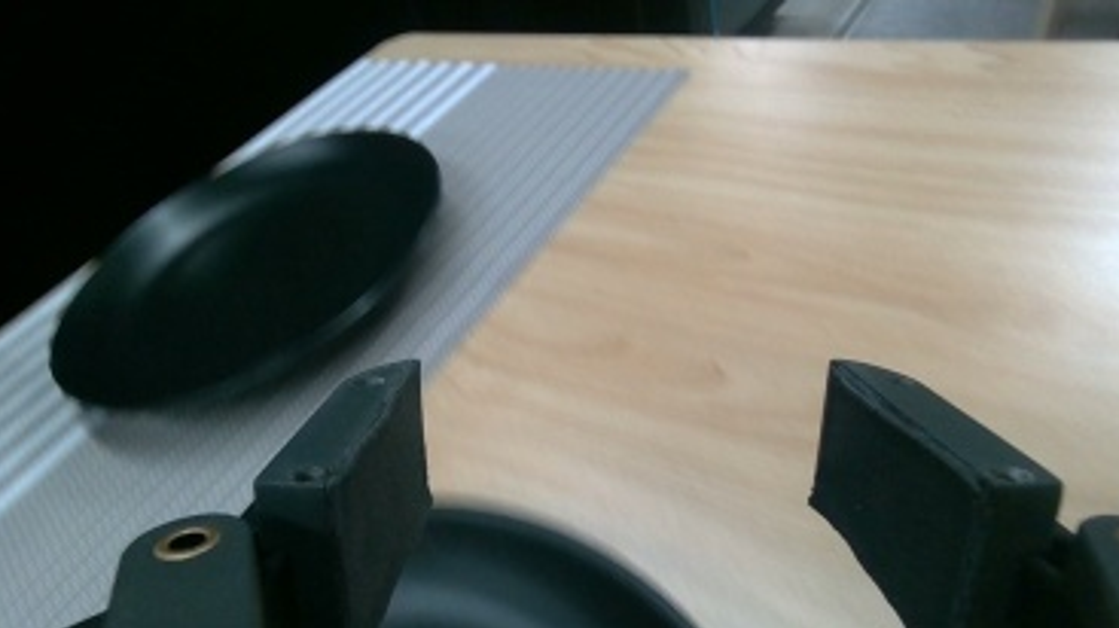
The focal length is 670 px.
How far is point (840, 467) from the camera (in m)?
0.094
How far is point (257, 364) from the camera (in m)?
0.283
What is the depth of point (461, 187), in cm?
37.6
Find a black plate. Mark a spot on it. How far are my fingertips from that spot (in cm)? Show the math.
Where the fingertips would meet: pixel (621, 404), depth ≈ 11.2 cm
Black plate: pixel (245, 275), depth ≈ 36.8 cm
Forward = object depth − fingertip depth = 36.8 − 11.2 = 25.6 cm
Right of the fingertips ≈ -18.9 cm
Down from the fingertips ≈ -5.6 cm
Total distance = √(forward² + right² + down²) = √(25.6² + (-18.9)² + (-5.6)²) = 32.3 cm
